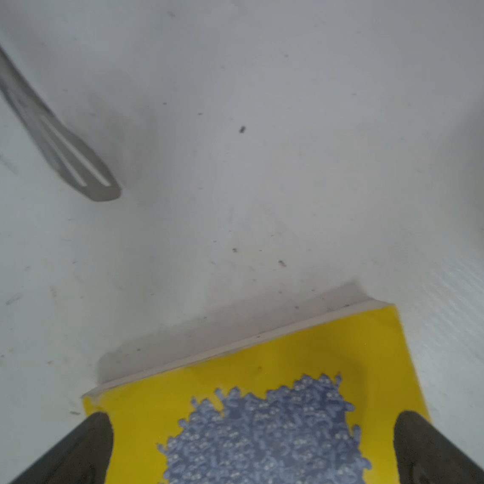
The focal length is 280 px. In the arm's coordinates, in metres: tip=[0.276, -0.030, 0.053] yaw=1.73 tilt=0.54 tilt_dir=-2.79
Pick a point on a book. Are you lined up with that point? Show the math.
Book: pixel (256, 425)
Where the gripper would land: (239, 400)
Offset right in the picture ≈ 0.006 m
Offset up in the picture ≈ -0.009 m
Picture right, in the arm's axes = (cos(yaw), sin(yaw)) = (cos(1.73), sin(1.73)) = (-0.159, 0.987)
Picture up, in the arm's axes = (-sin(yaw), cos(yaw)) = (-0.987, -0.159)
Move = offset right × picture right + offset up × picture up = 0.006 × (-0.159, 0.987) + (-0.009) × (-0.987, -0.159) = (0.008, 0.007) m
Goal = tip + move = (0.276, -0.030) + (0.008, 0.007) = (0.284, -0.023) m
Length of the move = √(0.008² + 0.007²) = 0.011 m
Lined up (within 0.02 m)? 0.011 < 0.02, so yes
